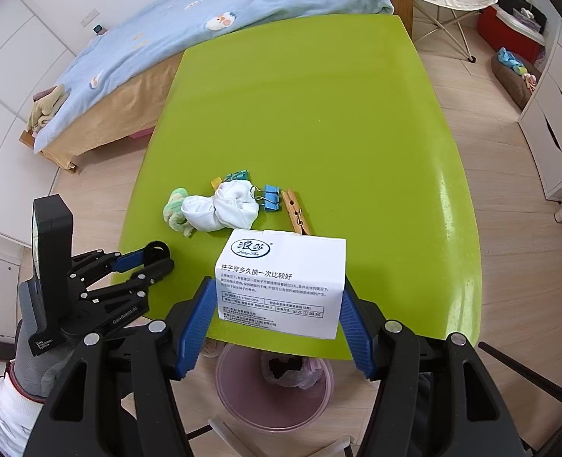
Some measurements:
viewer distance to the pink bin @ column 273, row 392	46 cm
straight-line distance the white printed box @ column 279, row 284 to the pink bin @ column 273, row 392	50 cm
viewer distance to the point at column 307, row 71	29 cm
the bed @ column 139, row 50 distance to camera	47 cm
nearer to lens (the white printed box @ column 279, row 284 / the point at column 340, row 234)	the white printed box @ column 279, row 284
distance from camera to the point at column 465, row 210	19 cm
farther object (the point at column 200, row 62 | the point at column 140, row 209)	the point at column 200, row 62
camera-to-point at column 233, row 224 distance	22 cm
